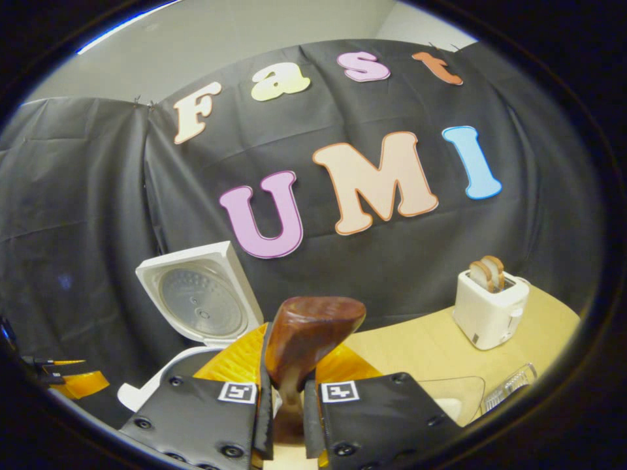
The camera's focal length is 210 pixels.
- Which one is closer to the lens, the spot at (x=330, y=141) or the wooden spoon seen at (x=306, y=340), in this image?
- the wooden spoon seen at (x=306, y=340)
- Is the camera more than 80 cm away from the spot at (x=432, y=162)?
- no
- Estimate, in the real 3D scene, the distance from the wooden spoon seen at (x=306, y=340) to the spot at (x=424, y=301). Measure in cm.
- about 72.2 cm
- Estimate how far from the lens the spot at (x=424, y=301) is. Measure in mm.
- about 628 mm
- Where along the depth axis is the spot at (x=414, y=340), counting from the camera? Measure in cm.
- about 45.9 cm
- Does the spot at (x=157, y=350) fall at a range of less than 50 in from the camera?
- yes
